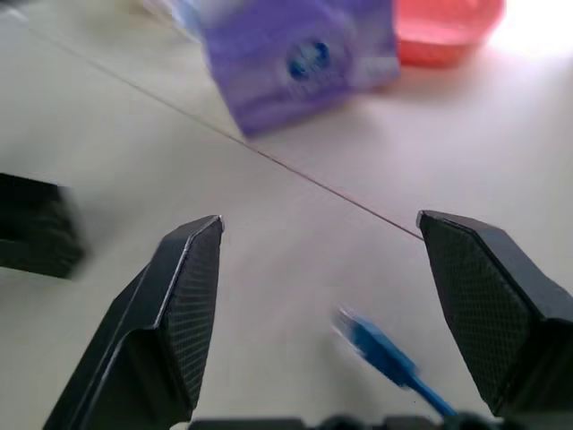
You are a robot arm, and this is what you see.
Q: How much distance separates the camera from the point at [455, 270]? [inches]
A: 3.3 inches
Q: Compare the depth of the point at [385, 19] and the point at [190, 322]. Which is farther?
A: the point at [385, 19]
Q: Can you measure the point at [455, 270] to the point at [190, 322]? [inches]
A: 2.4 inches
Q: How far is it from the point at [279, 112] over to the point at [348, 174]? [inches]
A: 2.8 inches
